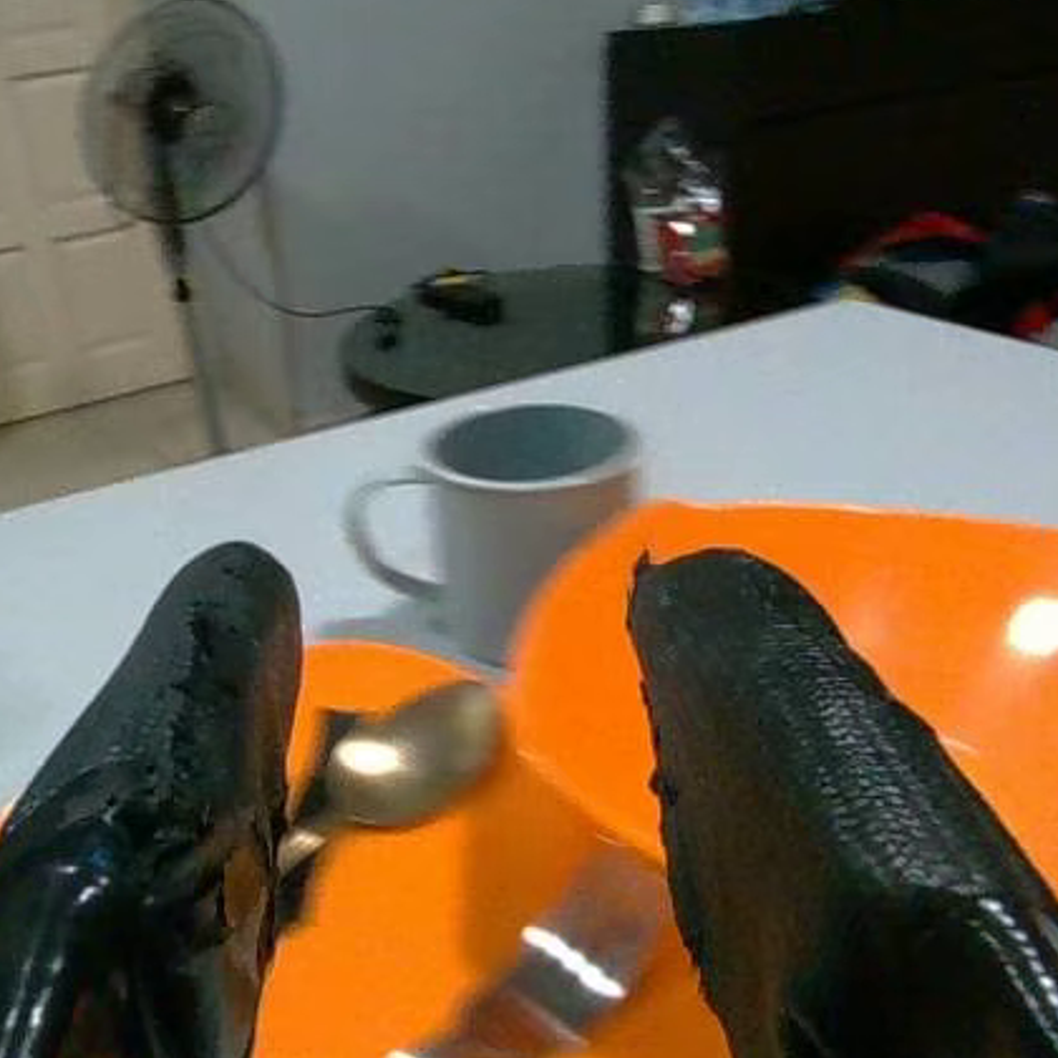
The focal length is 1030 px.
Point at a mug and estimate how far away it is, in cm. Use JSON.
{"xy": [517, 527], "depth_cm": 35.6}
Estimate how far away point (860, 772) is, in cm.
6.3
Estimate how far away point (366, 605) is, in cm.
43.8
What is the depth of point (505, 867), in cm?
29.1
